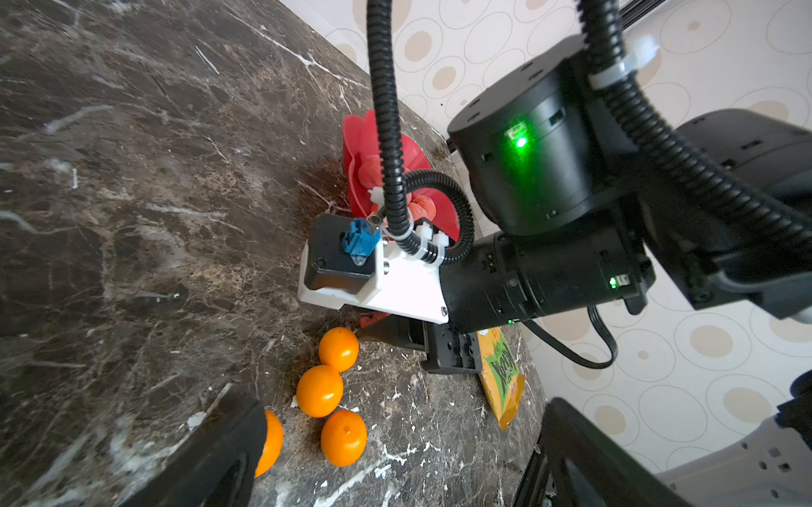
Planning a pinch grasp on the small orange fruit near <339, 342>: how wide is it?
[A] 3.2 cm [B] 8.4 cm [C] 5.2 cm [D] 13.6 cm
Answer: A
